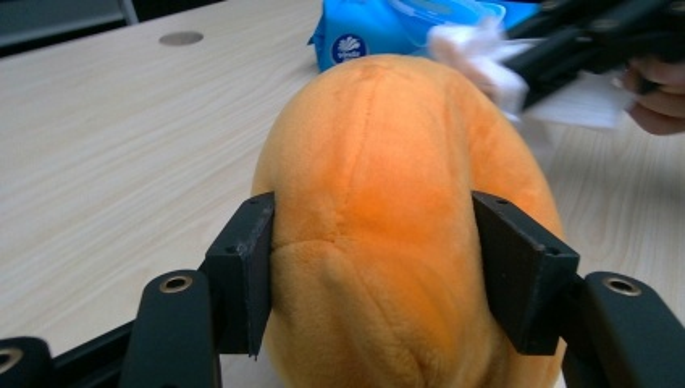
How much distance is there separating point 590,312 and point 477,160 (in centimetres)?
4.7

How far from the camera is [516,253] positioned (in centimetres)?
7.4

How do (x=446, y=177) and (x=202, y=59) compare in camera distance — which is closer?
(x=446, y=177)

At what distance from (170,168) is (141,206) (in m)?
0.04

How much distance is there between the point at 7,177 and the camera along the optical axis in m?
0.23

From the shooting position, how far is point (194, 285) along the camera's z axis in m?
0.06

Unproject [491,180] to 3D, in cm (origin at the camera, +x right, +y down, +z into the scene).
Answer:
(4.1, -0.4, 9.6)

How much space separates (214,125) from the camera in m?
0.28

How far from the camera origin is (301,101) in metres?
0.10

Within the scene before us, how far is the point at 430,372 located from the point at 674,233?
223 millimetres

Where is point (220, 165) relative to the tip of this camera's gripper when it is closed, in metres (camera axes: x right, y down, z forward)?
(-0.093, -0.027, 0.126)

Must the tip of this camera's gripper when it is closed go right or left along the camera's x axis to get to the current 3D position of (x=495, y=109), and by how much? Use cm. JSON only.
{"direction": "right", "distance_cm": 3.5}

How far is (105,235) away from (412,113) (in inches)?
7.32

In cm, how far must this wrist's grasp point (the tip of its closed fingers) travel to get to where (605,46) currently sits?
11.5

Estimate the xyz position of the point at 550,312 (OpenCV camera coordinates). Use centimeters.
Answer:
(4.1, 2.4, 6.9)

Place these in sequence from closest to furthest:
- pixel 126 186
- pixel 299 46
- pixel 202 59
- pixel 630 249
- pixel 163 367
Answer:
pixel 163 367
pixel 630 249
pixel 126 186
pixel 202 59
pixel 299 46

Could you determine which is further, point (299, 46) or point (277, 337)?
point (299, 46)

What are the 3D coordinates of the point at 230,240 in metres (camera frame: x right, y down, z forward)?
(-0.023, 0.009, 0.072)

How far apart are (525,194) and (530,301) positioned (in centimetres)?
3.7

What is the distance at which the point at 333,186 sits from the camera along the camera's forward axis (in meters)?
0.08

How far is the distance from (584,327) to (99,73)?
416 mm

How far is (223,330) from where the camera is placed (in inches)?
2.78

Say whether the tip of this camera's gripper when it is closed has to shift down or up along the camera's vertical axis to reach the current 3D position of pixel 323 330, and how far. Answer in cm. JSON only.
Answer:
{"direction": "down", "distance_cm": 2.2}

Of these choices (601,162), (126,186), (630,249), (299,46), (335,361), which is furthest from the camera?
(299,46)

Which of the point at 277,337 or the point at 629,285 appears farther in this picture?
the point at 277,337

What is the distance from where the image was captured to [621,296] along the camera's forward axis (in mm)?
60

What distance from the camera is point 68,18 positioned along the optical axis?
1581mm
